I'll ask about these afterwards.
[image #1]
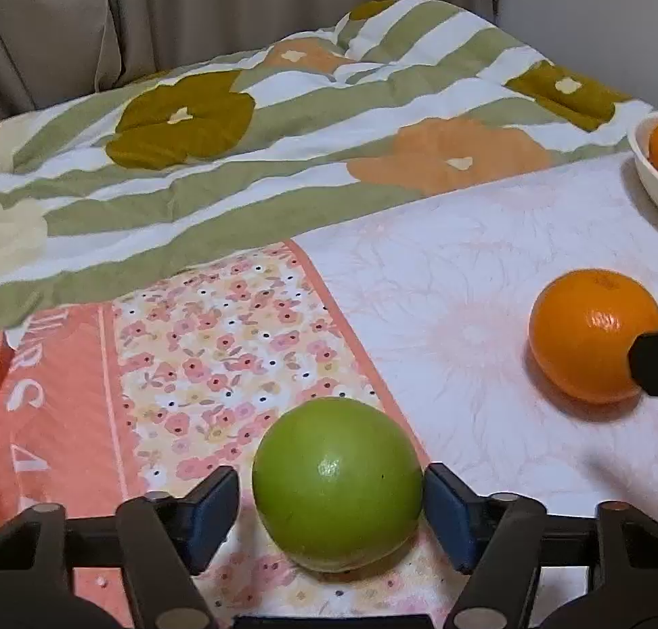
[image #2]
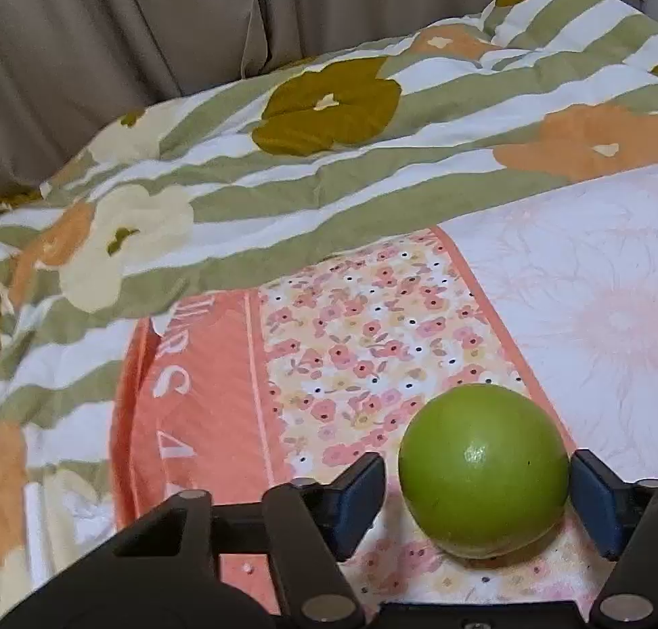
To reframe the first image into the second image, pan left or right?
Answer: left
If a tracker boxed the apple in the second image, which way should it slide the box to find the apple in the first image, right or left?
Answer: left
